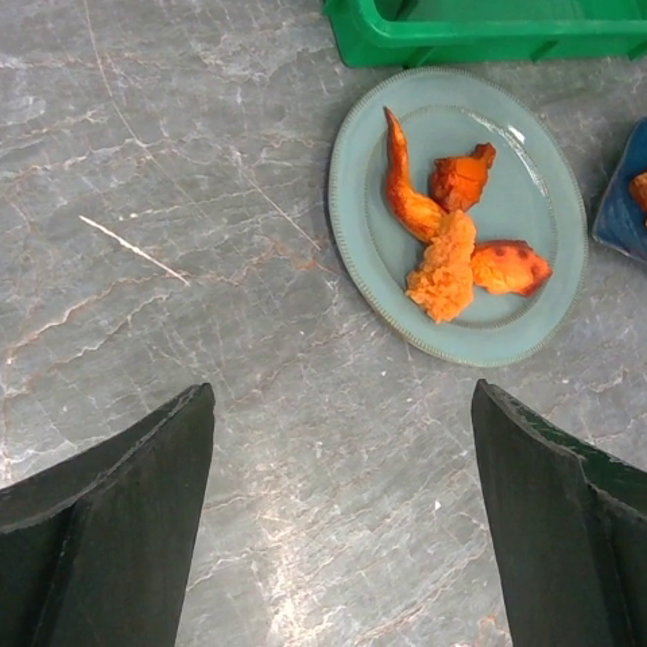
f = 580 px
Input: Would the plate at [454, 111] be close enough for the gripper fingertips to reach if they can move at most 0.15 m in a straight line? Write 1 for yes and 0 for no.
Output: 0
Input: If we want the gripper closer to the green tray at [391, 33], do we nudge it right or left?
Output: right
